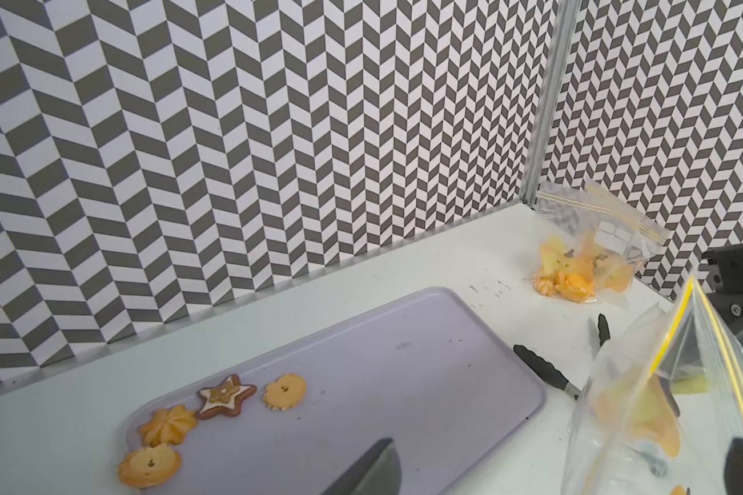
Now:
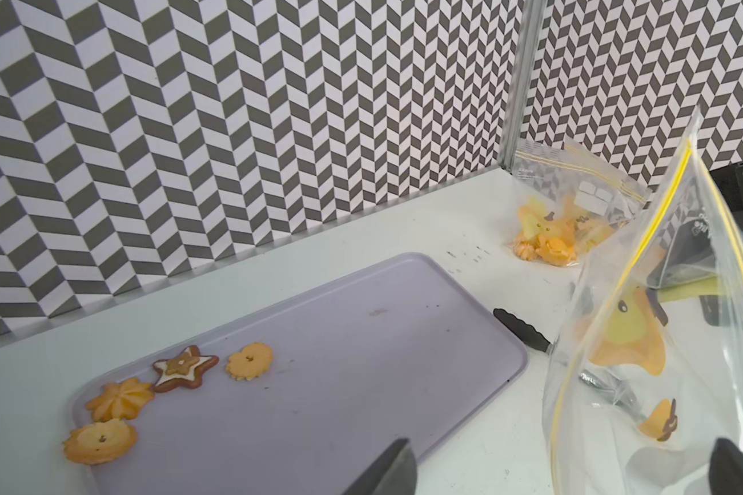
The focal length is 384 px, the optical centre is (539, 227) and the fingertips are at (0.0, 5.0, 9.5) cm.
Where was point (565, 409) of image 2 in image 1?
[586, 492]
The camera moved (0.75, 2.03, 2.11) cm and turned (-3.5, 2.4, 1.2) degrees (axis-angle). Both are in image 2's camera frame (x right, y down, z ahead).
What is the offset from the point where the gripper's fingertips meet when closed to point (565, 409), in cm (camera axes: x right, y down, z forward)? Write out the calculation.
Same point in image 1: (586, 492)
Lens distortion: small, but non-square pixels can throw off triangulation
Depth by eye ≈ 13.8 cm
Right of the camera ≈ 0.9 cm
Down from the camera ≈ 6.1 cm
Offset = (right, down, depth) − fingertips = (0.9, 6.1, 13.8) − (0.0, 5.0, 9.5) = (0.9, 1.1, 4.3) cm
Would closing now pinch that exact spot? no
